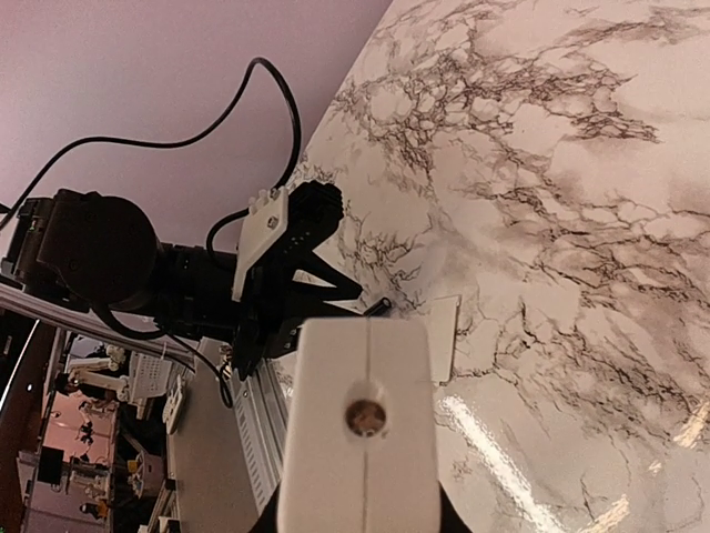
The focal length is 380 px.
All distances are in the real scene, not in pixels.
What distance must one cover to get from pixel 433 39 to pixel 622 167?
12.76 inches

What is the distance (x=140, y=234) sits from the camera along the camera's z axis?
0.583ft

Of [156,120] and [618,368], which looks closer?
[618,368]

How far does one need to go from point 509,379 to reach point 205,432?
23.55 inches

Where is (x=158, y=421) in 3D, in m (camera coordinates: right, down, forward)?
(-1.726, 1.440, 3.019)

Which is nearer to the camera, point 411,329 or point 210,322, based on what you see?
point 411,329

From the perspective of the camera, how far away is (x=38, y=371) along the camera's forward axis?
3.408 meters

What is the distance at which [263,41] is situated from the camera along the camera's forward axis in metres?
0.599

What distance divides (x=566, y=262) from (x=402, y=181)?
0.203m

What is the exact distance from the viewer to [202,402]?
2.264ft

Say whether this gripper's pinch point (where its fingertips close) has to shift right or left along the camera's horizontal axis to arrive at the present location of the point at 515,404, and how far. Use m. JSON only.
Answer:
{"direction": "right", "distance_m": 0.098}

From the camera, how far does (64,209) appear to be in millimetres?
164

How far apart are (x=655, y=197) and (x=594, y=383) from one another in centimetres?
10.8

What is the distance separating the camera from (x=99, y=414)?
3.033 meters

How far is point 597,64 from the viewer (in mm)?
212

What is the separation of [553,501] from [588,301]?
112mm

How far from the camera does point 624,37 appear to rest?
0.193m

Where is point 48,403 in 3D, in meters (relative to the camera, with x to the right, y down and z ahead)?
(-2.991, 1.398, 2.852)

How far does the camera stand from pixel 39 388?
131.20 inches

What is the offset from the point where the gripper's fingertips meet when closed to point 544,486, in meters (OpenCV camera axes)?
(0.105, 0.070, 0.071)

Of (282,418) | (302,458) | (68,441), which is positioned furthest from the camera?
(68,441)

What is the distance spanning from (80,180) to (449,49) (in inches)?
25.79

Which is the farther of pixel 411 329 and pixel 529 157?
pixel 529 157

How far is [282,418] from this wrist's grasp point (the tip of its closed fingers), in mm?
351

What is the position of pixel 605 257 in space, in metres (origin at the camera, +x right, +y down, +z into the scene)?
(0.146, -0.004, 0.182)

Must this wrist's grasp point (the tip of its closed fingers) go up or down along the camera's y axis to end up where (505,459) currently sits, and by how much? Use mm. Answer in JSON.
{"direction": "down", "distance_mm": 63}

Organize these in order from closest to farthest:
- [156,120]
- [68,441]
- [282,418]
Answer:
[282,418] → [156,120] → [68,441]
